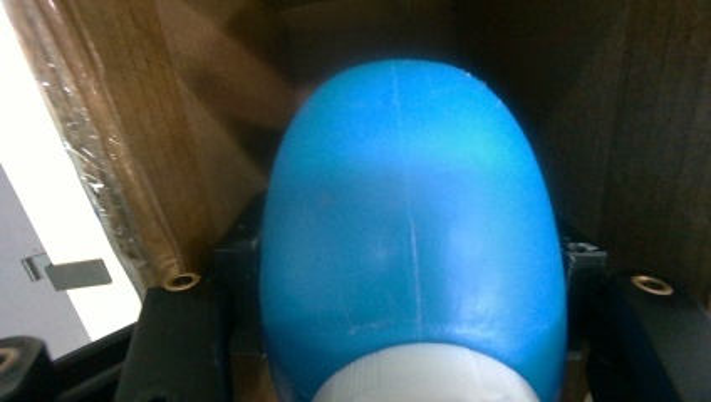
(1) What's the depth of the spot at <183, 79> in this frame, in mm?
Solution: Maybe 74 millimetres.
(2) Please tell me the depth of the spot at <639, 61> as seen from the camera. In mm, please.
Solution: Estimated at 74 millimetres.
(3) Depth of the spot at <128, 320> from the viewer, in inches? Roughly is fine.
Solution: Estimated at 11 inches.
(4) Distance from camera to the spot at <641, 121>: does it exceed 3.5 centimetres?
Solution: Yes.
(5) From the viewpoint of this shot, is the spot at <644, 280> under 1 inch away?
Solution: No.
